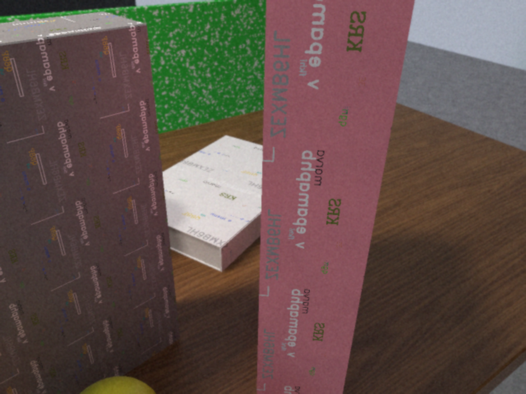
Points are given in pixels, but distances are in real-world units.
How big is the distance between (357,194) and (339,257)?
38mm

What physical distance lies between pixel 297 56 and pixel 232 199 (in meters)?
0.38

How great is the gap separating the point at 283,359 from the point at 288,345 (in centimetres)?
1.2

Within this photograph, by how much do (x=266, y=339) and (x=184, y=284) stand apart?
21.8cm

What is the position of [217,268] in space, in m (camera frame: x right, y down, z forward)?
(-0.049, 0.077, 0.489)

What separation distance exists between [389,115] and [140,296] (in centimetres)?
24.6

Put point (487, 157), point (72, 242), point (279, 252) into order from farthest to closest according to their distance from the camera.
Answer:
1. point (487, 157)
2. point (72, 242)
3. point (279, 252)

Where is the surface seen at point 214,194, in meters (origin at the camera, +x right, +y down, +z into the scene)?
(-0.060, -0.004, 0.559)

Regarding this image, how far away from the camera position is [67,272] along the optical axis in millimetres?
295

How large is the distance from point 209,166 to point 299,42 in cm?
45.3

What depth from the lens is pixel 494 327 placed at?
0.43 metres

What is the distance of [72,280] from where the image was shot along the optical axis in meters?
0.30

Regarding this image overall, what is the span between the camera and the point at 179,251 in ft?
1.68

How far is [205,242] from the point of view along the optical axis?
481mm

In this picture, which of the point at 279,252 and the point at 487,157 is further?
the point at 487,157

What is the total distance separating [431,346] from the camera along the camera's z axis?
1.333ft

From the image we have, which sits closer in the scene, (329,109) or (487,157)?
(329,109)

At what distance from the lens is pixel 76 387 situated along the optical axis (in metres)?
0.34

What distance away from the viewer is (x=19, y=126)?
23.8 centimetres

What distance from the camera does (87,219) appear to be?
29.0 cm

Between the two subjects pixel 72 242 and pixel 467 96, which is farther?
pixel 467 96

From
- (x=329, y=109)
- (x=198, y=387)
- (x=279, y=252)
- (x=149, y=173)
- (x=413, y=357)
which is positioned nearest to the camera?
(x=329, y=109)

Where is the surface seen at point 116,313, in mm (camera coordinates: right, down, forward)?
(-110, 87, 340)
